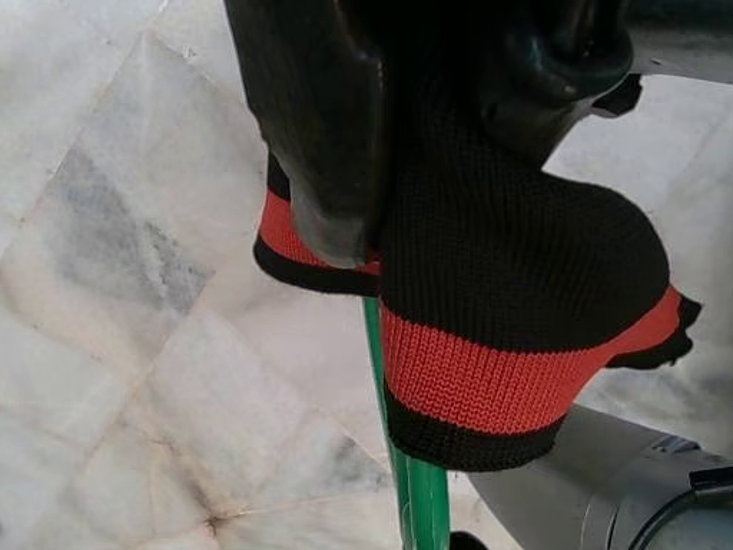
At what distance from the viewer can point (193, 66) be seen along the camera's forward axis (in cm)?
74.2

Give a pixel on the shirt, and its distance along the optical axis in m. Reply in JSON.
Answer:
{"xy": [508, 315], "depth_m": 0.061}

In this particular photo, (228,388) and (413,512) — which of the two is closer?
(413,512)

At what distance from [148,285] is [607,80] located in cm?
81.4

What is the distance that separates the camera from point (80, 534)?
89.0cm

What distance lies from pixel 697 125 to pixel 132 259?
810 millimetres

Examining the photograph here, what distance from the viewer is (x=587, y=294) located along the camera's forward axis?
0.200 ft

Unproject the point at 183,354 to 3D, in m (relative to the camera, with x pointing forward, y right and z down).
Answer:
(0.826, -0.266, 0.116)

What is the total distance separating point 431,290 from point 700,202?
35.69 inches

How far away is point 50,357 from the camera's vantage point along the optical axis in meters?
0.822

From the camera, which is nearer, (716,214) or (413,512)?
(413,512)

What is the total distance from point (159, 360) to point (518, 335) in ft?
2.746

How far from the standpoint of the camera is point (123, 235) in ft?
2.581

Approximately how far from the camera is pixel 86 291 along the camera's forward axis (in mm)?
802

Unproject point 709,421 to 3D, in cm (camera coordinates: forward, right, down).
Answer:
(89.2, 54.3, 23.3)

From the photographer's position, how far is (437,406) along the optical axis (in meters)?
0.068

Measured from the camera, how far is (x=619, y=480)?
0.866 ft

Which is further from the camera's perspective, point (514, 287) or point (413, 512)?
point (413, 512)
